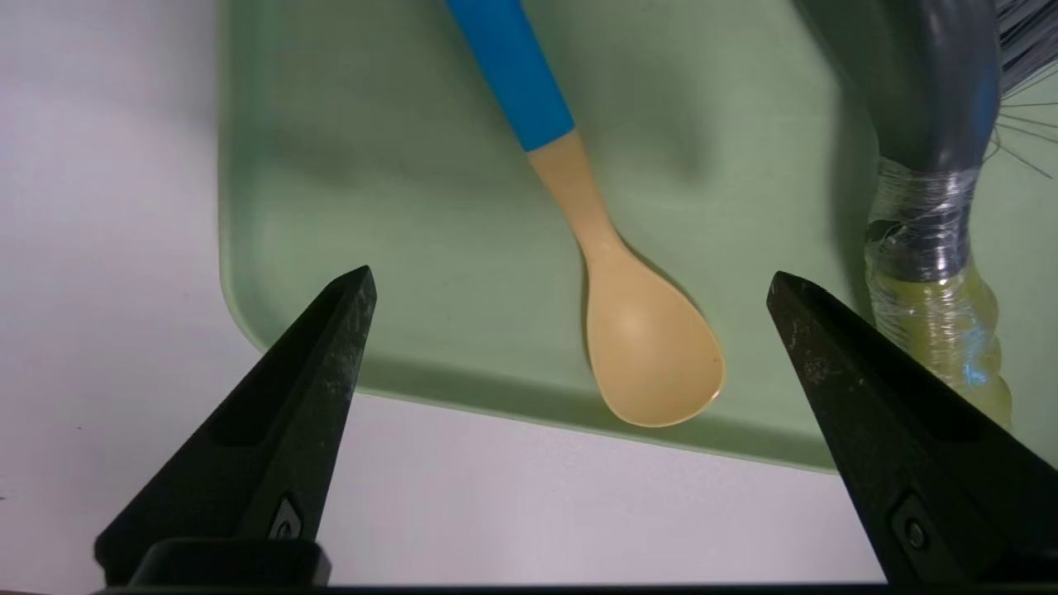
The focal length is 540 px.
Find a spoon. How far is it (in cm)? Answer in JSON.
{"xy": [655, 356], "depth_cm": 17.5}
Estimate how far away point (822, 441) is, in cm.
20.9
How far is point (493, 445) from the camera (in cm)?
20.1
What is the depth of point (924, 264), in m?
0.134
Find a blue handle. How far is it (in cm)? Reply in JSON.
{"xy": [493, 23], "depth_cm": 11.4}
